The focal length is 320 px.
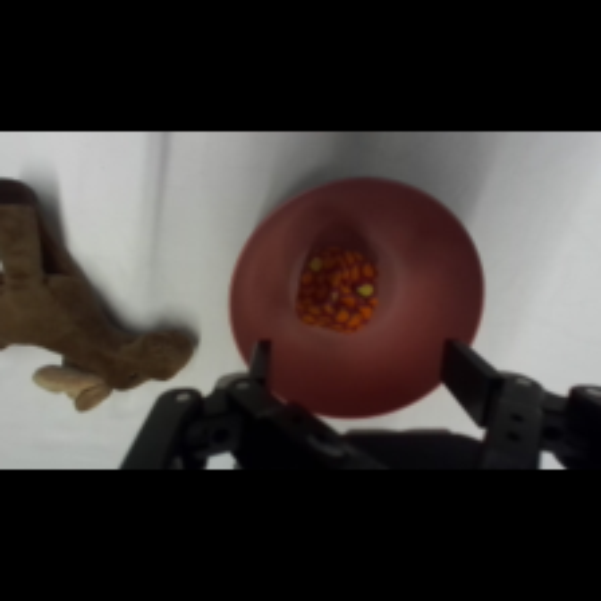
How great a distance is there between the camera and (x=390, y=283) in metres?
0.27

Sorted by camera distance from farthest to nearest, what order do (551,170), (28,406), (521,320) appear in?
1. (28,406)
2. (521,320)
3. (551,170)

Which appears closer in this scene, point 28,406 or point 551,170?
point 551,170

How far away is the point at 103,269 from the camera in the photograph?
10.81 inches

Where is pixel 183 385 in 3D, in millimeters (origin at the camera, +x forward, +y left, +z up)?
(306, 111, -76)

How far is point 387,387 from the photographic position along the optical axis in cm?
25.7

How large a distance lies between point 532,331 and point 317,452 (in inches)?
11.70

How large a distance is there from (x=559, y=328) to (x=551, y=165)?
141 millimetres

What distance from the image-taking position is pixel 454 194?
25.8 cm

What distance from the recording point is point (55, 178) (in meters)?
0.25

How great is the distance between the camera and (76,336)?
0.24m

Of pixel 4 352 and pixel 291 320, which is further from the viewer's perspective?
pixel 4 352

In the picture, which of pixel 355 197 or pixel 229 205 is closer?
pixel 355 197

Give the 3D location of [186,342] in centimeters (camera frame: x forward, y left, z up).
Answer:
(26.9, 9.5, -3.1)

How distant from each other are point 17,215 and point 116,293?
85mm

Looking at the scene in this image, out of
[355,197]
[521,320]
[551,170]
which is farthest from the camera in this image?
[521,320]

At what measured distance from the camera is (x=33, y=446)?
0.33 metres

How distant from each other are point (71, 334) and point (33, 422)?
15.1 cm

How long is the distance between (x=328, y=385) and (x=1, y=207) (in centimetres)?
26.5

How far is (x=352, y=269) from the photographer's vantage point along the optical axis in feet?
0.76

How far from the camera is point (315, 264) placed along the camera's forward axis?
0.771ft

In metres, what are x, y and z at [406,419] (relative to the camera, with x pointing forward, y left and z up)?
(0.319, -0.103, -0.114)

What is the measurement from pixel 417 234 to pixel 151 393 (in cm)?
27.4
